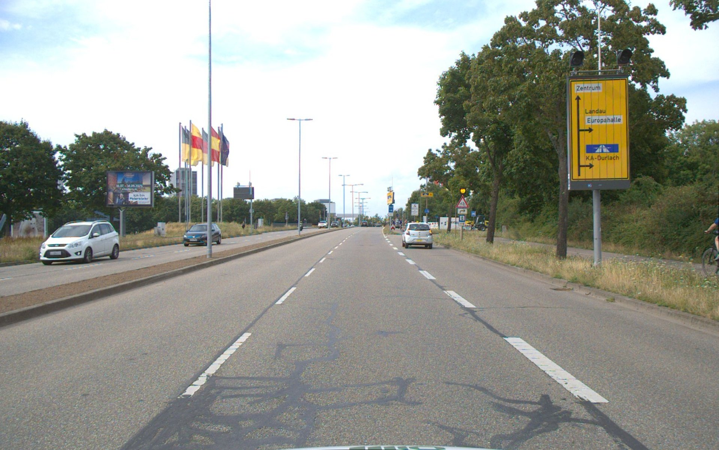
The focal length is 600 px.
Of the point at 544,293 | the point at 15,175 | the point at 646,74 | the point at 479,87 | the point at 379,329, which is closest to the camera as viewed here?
the point at 379,329

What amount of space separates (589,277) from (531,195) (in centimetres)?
3616

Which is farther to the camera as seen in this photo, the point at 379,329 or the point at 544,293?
the point at 544,293

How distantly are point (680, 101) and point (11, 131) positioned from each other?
7179 centimetres

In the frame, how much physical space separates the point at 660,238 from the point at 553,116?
7.14 meters

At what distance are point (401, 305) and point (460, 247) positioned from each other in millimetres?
22882

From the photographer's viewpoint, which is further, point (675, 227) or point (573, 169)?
point (675, 227)

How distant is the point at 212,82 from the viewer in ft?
77.4

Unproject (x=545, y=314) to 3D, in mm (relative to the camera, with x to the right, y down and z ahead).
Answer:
(3155, 1549, 10624)

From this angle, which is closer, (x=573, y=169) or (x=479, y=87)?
(x=573, y=169)

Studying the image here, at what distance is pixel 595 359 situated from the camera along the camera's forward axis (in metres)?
7.17

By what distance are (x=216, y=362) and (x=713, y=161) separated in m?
21.9

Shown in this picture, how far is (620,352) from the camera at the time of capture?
24.8 ft

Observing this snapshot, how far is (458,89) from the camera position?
3198 centimetres

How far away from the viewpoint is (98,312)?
33.8ft

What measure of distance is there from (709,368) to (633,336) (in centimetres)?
216

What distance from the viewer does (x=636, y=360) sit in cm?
704

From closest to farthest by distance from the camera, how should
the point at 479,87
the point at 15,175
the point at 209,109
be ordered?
the point at 479,87, the point at 209,109, the point at 15,175

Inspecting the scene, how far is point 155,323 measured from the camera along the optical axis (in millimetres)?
9287

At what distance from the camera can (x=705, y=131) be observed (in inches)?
2732

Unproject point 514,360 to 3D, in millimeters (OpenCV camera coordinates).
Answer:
(1733, 1545, 7029)

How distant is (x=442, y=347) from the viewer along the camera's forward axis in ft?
25.2

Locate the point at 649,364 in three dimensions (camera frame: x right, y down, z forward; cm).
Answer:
(324, 155, 691)
